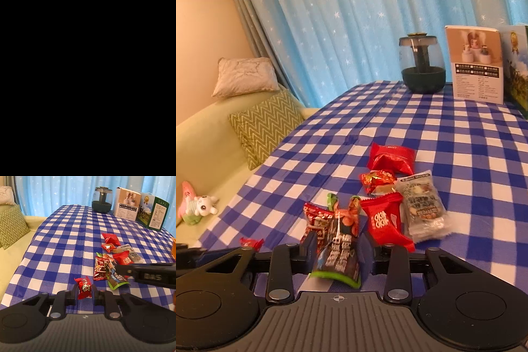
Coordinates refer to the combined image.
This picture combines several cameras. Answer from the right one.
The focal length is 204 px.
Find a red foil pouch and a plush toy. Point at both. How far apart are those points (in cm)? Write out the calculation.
Red foil pouch: pixel (390, 158), depth: about 25.5 cm
Plush toy: pixel (195, 207), depth: about 88.9 cm
Offset in the image plane: about 84.1 cm
Depth offset = 88.9 - 25.5 = 63.4 cm
Total distance = sqrt(offset in the image plane^2 + depth offset^2) = sqrt(84.1^2 + 63.4^2) = 105.3 cm
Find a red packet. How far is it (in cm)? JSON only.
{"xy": [383, 226], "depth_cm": 17.9}
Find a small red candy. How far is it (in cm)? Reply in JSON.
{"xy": [377, 178], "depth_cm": 24.5}
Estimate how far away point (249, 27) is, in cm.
107.1
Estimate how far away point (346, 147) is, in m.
0.350
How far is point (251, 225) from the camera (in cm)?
27.0
